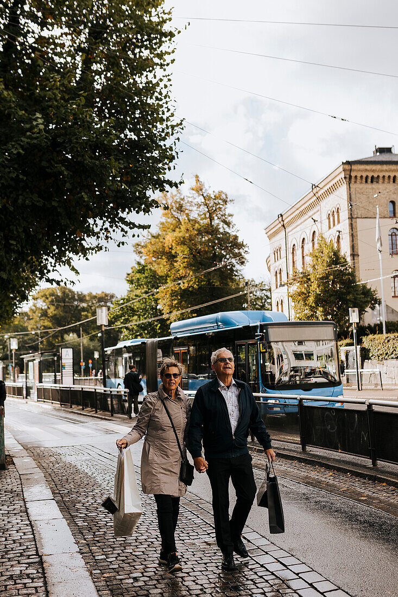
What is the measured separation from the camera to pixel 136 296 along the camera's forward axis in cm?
5691

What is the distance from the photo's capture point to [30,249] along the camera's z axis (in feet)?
36.9

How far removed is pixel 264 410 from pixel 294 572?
838cm

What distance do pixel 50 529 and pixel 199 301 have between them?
115 ft

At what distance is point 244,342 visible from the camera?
55.4ft

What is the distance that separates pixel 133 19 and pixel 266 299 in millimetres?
68458

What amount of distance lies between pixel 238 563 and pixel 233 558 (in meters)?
0.09

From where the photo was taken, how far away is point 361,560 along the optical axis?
16.0ft

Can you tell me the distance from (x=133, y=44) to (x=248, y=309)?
28.4 meters

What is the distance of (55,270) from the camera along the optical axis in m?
13.5

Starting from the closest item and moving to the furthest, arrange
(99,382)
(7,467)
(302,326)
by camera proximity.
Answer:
(7,467) → (302,326) → (99,382)

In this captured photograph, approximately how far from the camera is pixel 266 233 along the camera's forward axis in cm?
6725

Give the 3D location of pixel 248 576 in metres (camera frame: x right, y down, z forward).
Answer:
(0.39, 2.14, 4.63)

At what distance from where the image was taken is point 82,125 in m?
10.2

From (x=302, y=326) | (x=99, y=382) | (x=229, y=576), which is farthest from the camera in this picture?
(x=99, y=382)

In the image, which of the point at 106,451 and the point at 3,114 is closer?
the point at 3,114

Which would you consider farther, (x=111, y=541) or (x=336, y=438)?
(x=336, y=438)

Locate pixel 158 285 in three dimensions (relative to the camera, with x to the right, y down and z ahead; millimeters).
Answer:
(-3450, -1142, 51562)

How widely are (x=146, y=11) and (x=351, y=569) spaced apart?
11236mm

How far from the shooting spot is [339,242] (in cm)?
4678

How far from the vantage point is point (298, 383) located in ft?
49.7

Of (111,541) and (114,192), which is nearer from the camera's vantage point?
(111,541)

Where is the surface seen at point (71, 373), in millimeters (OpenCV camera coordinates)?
(-7022, 4126, 33188)
